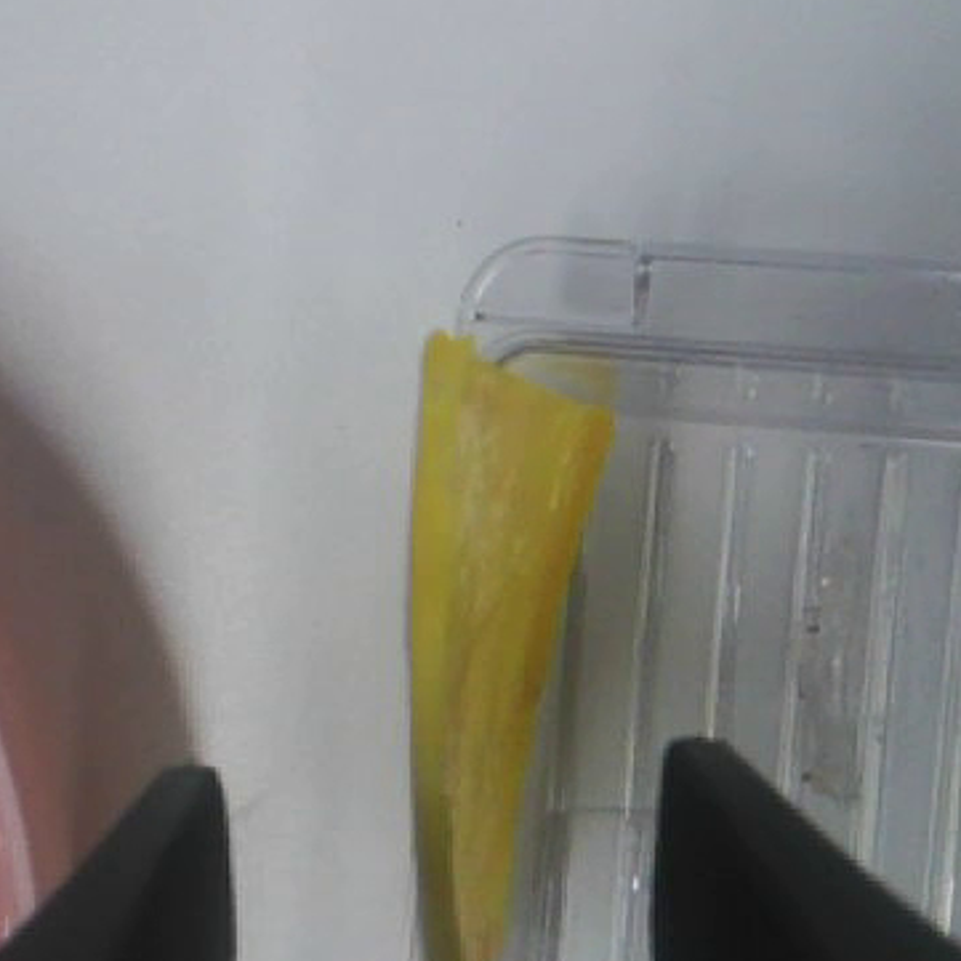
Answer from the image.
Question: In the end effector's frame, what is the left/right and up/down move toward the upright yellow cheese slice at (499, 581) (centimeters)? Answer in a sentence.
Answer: Lining the jaws up with the upright yellow cheese slice at (499, 581) requires a translation of 1.0 centimetres to the right and 1.0 centimetres up.

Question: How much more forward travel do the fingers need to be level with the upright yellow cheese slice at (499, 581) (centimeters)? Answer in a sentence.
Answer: The approach-axis offset between the TCP and the upright yellow cheese slice at (499, 581) is 3.8 centimetres.

